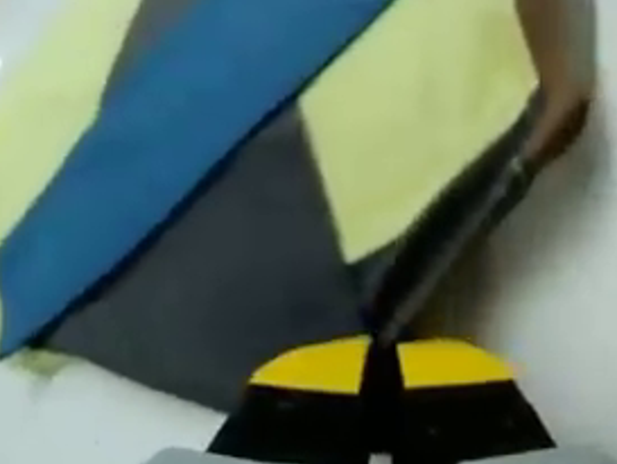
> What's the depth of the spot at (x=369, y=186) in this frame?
roughly 0.157 meters
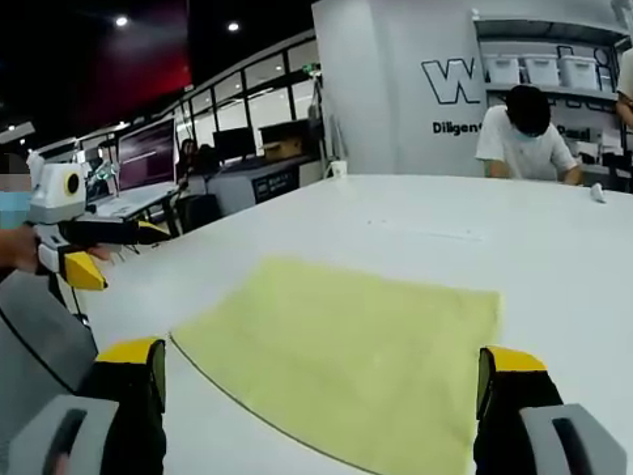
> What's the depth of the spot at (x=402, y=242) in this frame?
roughly 0.530 meters
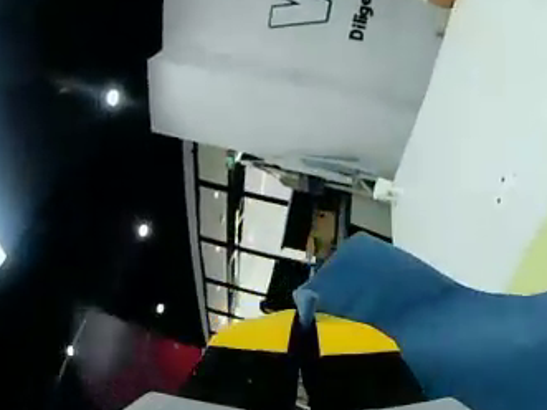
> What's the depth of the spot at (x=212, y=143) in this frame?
roughly 2.960 meters
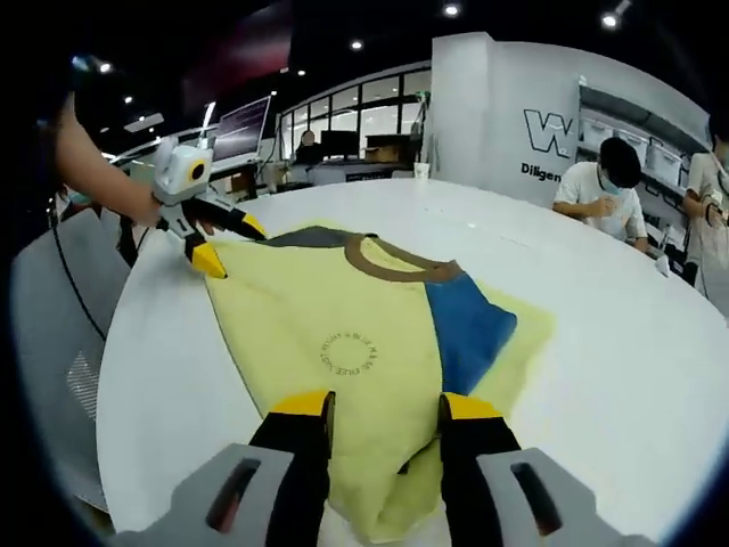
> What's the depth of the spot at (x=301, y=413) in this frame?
roughly 0.086 meters
